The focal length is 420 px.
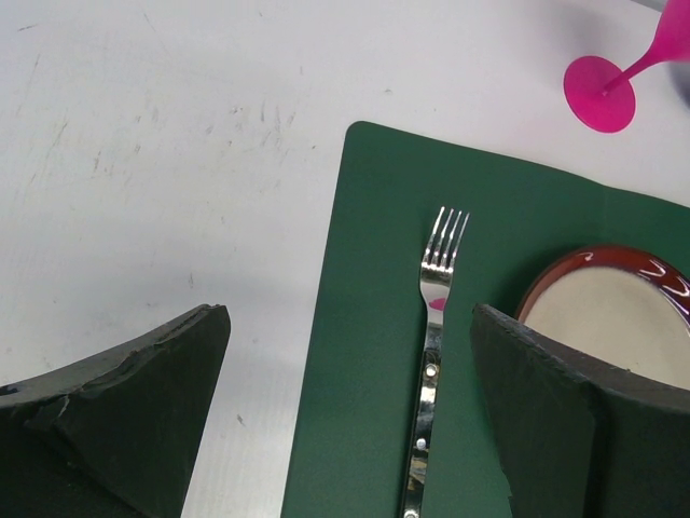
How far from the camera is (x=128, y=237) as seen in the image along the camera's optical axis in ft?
0.859

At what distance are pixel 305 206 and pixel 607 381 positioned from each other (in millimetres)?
233

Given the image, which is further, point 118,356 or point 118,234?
point 118,234

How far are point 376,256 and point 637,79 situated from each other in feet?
1.035

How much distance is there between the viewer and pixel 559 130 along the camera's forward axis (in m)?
0.355

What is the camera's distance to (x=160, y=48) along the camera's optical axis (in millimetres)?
290

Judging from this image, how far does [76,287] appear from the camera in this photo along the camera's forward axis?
250 millimetres

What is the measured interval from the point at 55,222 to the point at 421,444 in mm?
264

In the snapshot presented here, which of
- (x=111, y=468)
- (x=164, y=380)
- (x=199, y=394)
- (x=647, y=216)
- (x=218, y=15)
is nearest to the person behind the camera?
(x=111, y=468)

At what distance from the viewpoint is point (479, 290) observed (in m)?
0.307

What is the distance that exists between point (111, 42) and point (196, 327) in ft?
0.853

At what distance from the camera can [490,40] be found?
14.06 inches

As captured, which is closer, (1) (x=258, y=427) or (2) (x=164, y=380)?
(2) (x=164, y=380)

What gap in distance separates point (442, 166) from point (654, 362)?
22.1cm

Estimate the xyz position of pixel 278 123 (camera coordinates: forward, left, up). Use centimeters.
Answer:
(29.9, 4.7, 9.9)

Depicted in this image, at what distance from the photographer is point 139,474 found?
0.296ft

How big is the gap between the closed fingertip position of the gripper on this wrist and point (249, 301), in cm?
13.6

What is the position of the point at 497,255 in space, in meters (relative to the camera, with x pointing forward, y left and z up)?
(0.317, -0.114, 0.006)

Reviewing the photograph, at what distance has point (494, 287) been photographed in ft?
1.019

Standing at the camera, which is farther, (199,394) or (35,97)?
(35,97)

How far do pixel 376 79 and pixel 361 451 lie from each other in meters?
0.267

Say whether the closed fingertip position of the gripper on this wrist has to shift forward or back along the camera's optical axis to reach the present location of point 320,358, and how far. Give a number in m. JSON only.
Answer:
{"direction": "forward", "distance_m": 0.124}

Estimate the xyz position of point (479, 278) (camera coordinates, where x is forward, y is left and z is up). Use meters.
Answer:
(0.309, -0.098, -0.011)

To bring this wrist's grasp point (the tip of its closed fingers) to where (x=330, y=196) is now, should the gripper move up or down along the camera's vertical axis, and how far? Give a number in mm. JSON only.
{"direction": "up", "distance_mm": 64}

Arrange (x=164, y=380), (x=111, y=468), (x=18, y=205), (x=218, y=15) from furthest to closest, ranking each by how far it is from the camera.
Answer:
1. (x=218, y=15)
2. (x=18, y=205)
3. (x=164, y=380)
4. (x=111, y=468)

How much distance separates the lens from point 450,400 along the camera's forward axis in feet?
0.940

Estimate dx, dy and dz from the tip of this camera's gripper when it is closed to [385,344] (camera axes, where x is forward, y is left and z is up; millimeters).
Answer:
(135, -27, -37)
